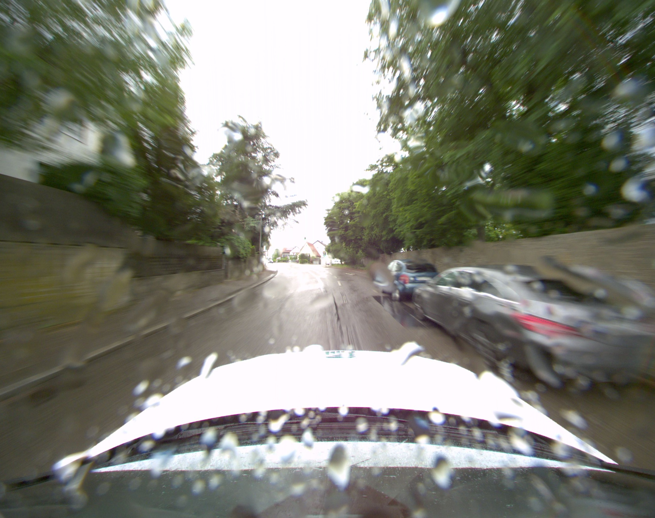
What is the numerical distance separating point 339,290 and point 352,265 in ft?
109

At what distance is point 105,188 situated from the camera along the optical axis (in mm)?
6220

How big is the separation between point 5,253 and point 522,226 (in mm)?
12618

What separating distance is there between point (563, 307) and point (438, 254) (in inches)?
500

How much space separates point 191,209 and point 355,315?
734 cm

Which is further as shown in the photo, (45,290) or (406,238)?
(406,238)

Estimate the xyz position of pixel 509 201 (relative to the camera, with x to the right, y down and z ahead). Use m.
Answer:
(5.76, -1.81, 7.98)

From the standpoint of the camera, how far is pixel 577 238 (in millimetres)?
6370

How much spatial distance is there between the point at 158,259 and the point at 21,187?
4222 mm

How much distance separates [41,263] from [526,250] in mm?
12745

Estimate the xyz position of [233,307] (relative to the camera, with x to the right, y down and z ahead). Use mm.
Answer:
(-3273, 1648, 8135)

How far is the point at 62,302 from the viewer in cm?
537

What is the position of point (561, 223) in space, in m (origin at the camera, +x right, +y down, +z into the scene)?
(6.46, -0.93, 6.89)

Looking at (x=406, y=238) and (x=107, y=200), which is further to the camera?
(x=406, y=238)

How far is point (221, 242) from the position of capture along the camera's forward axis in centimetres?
1606

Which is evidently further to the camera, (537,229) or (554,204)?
(537,229)

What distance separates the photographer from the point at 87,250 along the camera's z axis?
602 centimetres

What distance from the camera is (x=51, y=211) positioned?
528cm

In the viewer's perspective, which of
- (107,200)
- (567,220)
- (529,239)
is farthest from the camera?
(529,239)

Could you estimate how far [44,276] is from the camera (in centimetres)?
508

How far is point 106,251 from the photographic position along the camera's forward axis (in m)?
6.57

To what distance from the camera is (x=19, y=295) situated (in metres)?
4.64

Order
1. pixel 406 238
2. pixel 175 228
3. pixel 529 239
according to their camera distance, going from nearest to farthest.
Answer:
pixel 529 239
pixel 175 228
pixel 406 238
